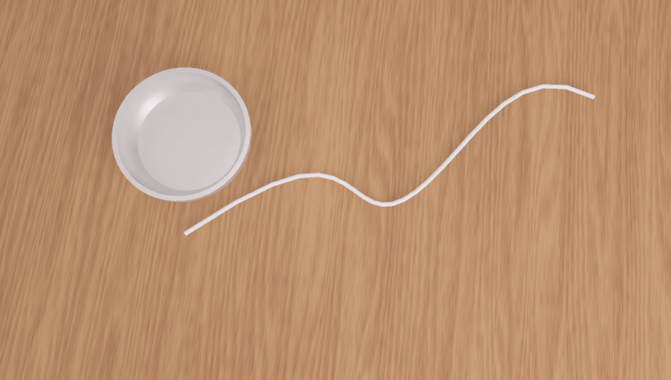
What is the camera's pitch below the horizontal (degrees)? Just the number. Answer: 80
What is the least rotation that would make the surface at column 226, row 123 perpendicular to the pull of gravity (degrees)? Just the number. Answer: 0
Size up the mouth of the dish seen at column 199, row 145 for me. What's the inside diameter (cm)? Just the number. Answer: 12
